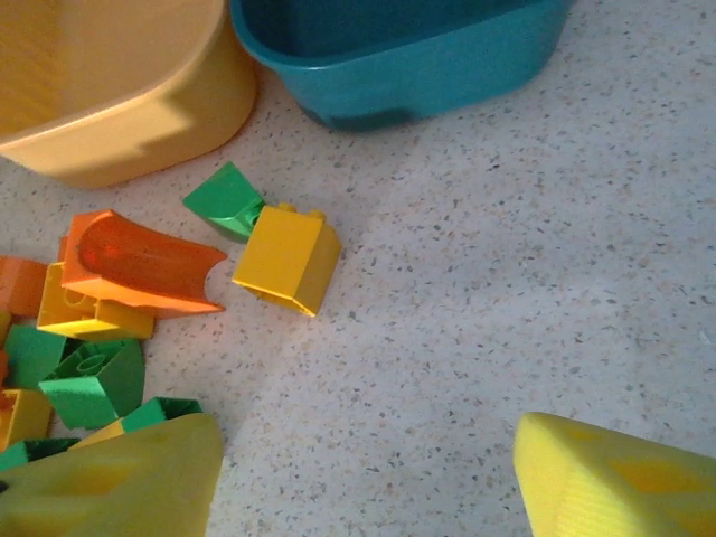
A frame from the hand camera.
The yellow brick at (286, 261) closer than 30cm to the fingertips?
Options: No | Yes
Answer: Yes
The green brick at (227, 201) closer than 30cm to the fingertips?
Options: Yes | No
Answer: Yes
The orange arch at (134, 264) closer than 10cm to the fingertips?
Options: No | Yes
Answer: No
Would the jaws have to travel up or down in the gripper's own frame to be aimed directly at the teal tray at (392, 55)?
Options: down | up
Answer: up
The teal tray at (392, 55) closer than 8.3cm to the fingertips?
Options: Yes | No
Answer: No
